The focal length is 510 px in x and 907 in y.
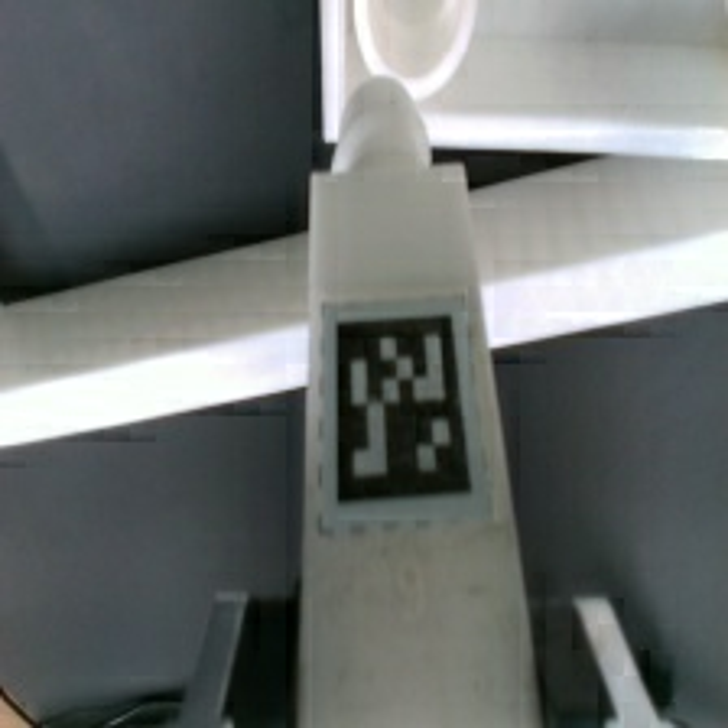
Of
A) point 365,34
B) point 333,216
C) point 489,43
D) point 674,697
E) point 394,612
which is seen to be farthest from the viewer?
point 674,697

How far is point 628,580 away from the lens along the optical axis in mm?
338

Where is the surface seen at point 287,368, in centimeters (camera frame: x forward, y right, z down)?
(19.9, -3.2, 0.2)

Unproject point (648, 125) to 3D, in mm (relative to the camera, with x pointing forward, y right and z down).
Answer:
(156, 84, -40)

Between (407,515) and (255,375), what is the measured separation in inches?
5.47

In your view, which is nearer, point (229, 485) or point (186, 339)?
point (186, 339)

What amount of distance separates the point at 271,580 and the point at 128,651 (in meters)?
0.13

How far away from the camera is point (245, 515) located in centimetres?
30.5

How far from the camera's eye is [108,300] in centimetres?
21.6

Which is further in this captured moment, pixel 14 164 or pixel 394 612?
pixel 14 164

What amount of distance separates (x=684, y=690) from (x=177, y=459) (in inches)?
16.03

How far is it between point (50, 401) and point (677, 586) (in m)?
0.37

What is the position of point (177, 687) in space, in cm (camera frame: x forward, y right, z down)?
(41.9, -15.6, 15.0)

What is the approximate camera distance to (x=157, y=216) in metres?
0.21

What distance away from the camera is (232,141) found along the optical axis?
0.633 feet

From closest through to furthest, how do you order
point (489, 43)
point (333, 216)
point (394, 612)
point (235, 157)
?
point (394, 612) < point (333, 216) < point (489, 43) < point (235, 157)

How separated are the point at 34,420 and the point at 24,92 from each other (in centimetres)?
7.5

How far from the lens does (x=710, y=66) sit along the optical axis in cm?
16.9

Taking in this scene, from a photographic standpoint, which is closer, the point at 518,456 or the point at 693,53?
the point at 693,53

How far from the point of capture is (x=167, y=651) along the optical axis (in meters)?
0.39

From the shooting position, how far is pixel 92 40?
6.92 inches

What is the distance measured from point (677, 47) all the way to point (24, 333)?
10.16 inches

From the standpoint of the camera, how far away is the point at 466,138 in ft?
0.52
